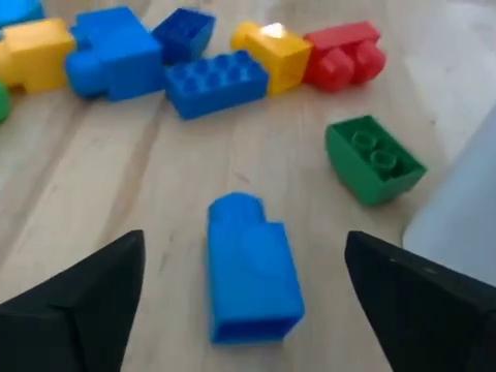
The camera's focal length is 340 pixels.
Toward the blue brick at 252,271, the white tray at 494,207 must move in the image in this vertical direction: down.
the depth move for the blue brick at 252,271 to reach the green brick at 373,156, relative to the camera, is farther
In terms of distance from the viewer, the white tray at 494,207 is, compared with the green brick at 373,156, closer.
To place the white tray at 494,207 at the blue brick at 252,271, the robot would have to move it horizontally to the left in the image.
The green brick at 373,156 is the target; the vertical direction the blue brick at 252,271 needs to travel in the image is up.
